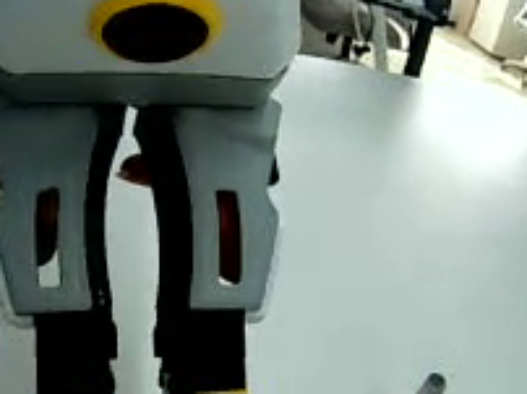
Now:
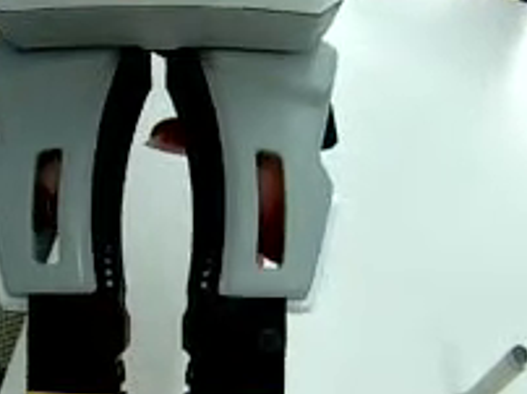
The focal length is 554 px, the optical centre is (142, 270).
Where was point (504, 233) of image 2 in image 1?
[408, 283]
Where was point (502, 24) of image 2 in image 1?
[391, 97]
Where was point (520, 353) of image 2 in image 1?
[436, 380]
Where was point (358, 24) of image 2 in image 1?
hidden
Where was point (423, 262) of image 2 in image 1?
[336, 317]
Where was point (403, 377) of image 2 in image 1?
out of view
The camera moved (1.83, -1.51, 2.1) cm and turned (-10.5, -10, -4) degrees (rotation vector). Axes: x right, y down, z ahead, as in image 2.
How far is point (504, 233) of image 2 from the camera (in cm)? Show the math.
In image 1: (408, 283)
Lens distortion: too large to triangulate
Depth by eye ~ 31.4 cm
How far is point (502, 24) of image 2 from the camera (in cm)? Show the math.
In image 1: (391, 97)
Lens distortion: too large to triangulate
Depth by eye ~ 50.3 cm
